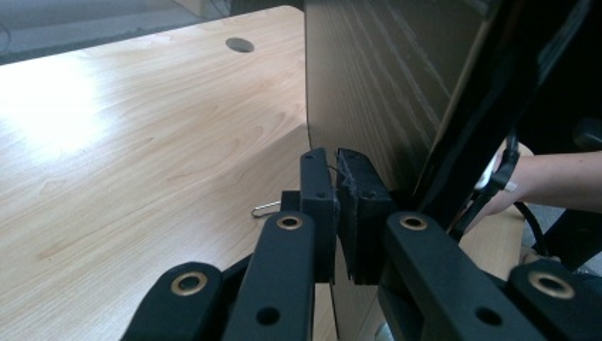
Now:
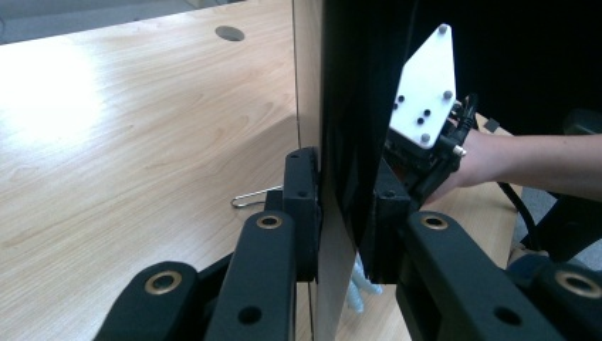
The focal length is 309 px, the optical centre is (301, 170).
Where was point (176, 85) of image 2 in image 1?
[192, 97]
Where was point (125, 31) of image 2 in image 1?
[140, 45]
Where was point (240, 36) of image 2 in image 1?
[250, 47]
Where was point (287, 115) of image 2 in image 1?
[299, 125]
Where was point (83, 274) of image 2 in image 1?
[114, 285]
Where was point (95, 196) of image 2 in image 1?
[121, 208]
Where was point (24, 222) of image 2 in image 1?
[56, 234]
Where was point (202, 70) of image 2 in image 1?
[215, 82]
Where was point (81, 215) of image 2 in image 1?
[109, 226]
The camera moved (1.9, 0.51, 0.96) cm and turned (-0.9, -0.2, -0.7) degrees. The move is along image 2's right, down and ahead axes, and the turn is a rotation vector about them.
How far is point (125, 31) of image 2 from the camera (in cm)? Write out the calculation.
Same point in image 1: (140, 45)
Lens distortion: small
With the camera's turn undone = (140, 45) rotated by (0.9, 0.2, 0.7) degrees = (142, 38)
Parallax in x = 142 − 125 = 17 px
Pixels from centre = 142 − 301 = -159 px
Depth = (focal length × move right − pixels from centre × move ahead) ÷ parallax = (309 × 1.9 − (-159) × 0.96) ÷ 17 = (587.1 − (-152.64)) ÷ 17 = 739.74 ÷ 17 = 43.5 cm
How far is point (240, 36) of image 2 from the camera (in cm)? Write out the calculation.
Same point in image 1: (250, 47)
Lens distortion: small
With the camera's turn undone = (250, 47) rotated by (0.9, 0.2, 0.7) degrees = (252, 41)
Parallax in x = 252 − 240 = 12 px
Pixels from centre = 252 − 301 = -49 px
Depth = (focal length × move right − pixels from centre × move ahead) ÷ parallax = (309 × 1.9 − (-49) × 0.96) ÷ 12 = (587.1 − (-47.04)) ÷ 12 = 634.14 ÷ 12 = 52.8 cm
